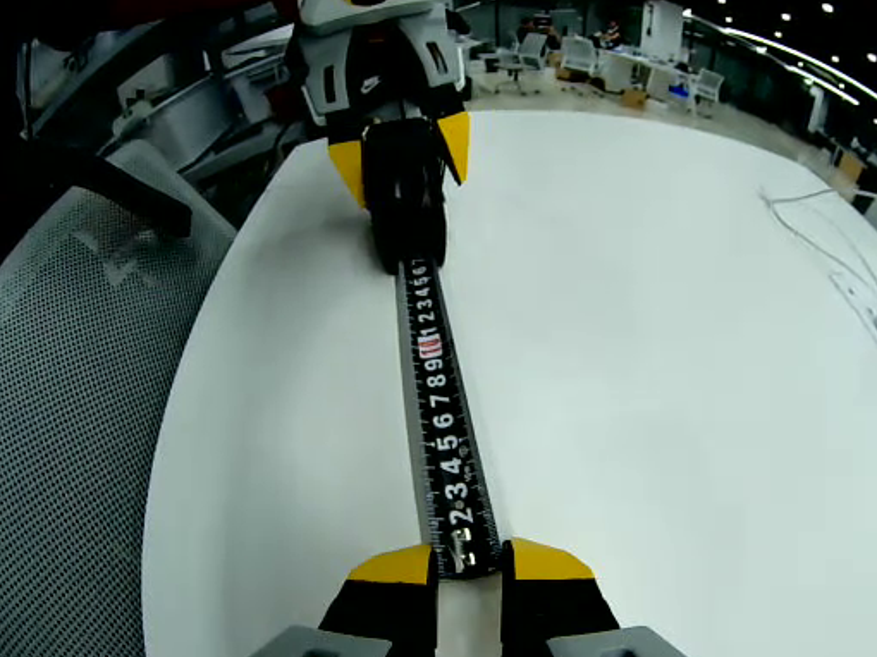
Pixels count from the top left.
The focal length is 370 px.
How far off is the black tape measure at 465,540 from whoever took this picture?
11.2 centimetres.

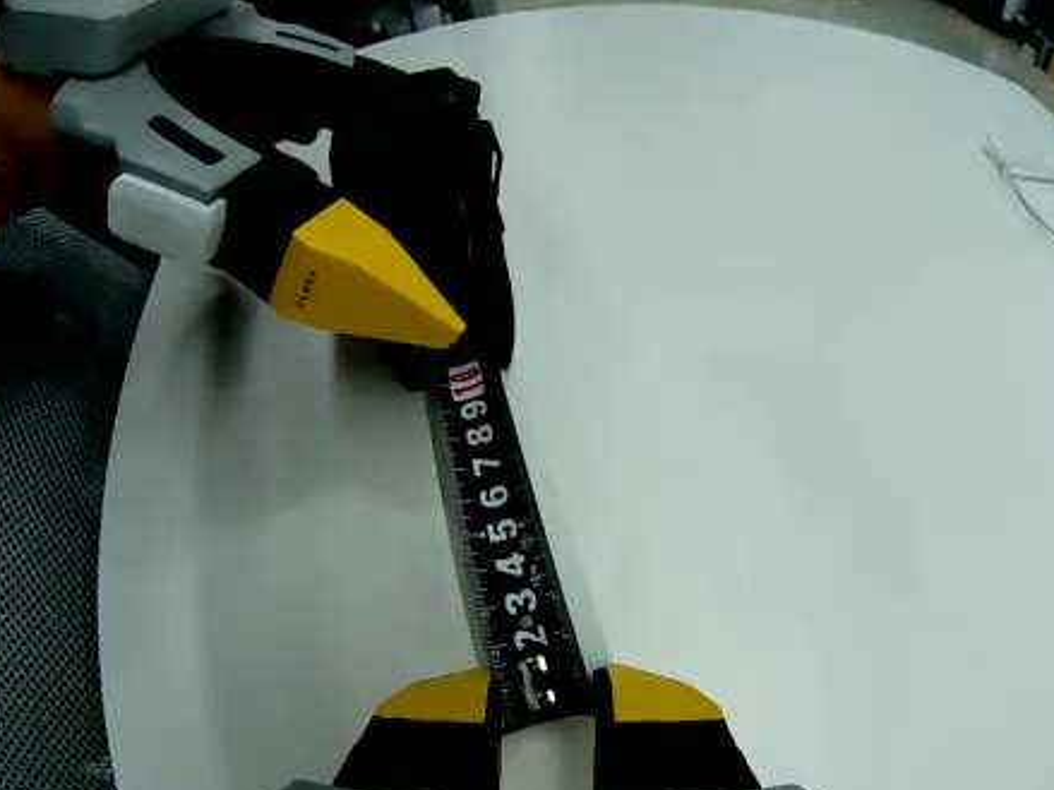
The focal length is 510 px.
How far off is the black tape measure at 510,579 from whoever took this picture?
11.6 centimetres.

